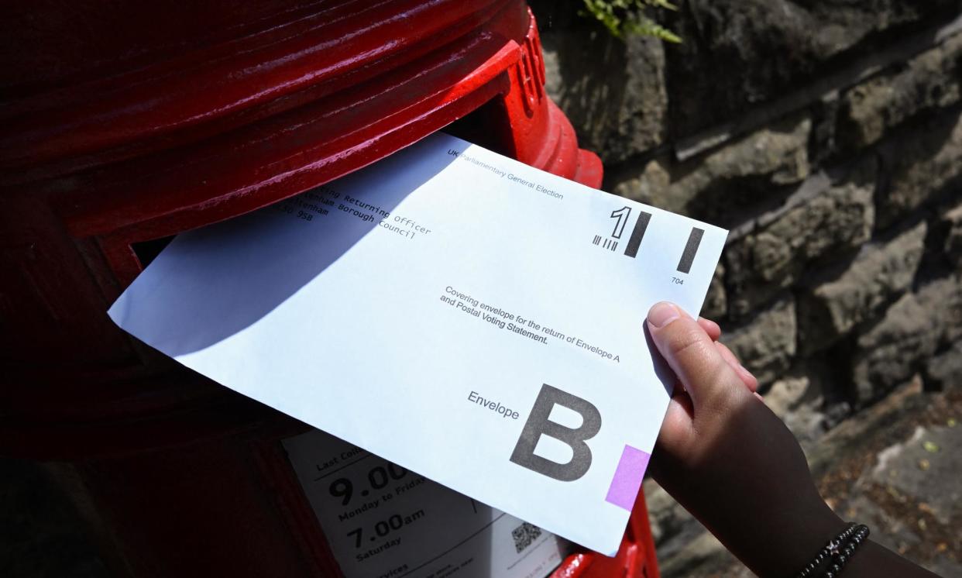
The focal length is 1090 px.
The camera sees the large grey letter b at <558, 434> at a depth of 502 mm.
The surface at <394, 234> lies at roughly 520 mm from the camera.
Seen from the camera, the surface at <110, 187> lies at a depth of 457 mm.
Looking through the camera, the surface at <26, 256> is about 478 mm away.
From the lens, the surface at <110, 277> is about 486 mm away.
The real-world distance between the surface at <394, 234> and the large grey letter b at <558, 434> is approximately 122 mm.
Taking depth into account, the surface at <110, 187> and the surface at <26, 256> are 57 mm apart.
